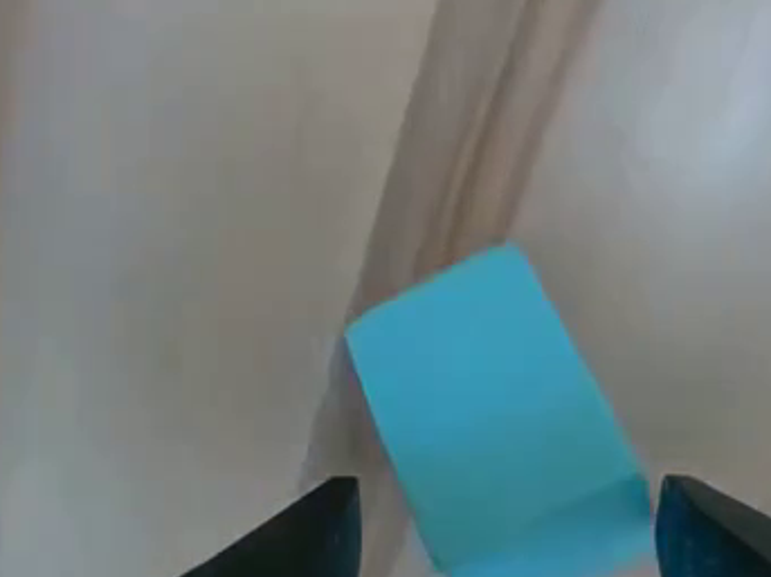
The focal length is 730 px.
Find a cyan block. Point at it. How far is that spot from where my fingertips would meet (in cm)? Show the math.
Where the fingertips would meet: at (513, 509), depth ≈ 10.9 cm
Cyan block: at (497, 454), depth ≈ 9.8 cm
Forward = object depth − fingertip depth = 9.8 − 10.9 = -1.1 cm
Right of the fingertips ≈ -0.3 cm
Down from the fingertips ≈ -0.9 cm
Distance = √(forward² + right² + down²) = √((-1.1)² + (-0.3)² + (-0.9)²) = 1.5 cm
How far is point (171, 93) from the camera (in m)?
0.106
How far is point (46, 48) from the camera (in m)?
0.104
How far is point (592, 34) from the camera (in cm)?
10.6
